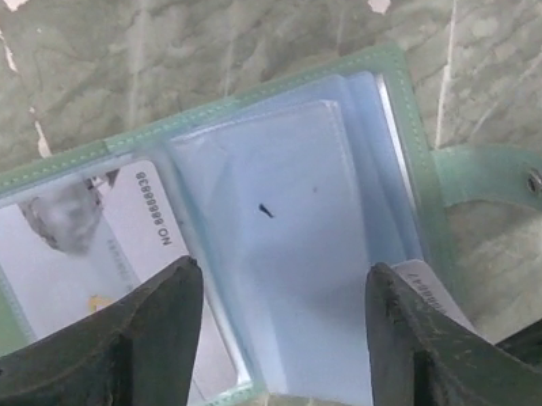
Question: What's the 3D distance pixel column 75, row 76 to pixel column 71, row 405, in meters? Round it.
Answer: ~0.14 m

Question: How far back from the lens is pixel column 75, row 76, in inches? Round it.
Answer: That's 7 in.

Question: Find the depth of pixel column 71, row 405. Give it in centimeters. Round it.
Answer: Pixel column 71, row 405 sits about 7 cm away.

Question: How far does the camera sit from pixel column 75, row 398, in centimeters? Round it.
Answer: Estimated at 7 cm.

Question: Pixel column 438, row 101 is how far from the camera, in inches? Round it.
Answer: 8 in.

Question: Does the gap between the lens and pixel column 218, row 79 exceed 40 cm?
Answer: No.

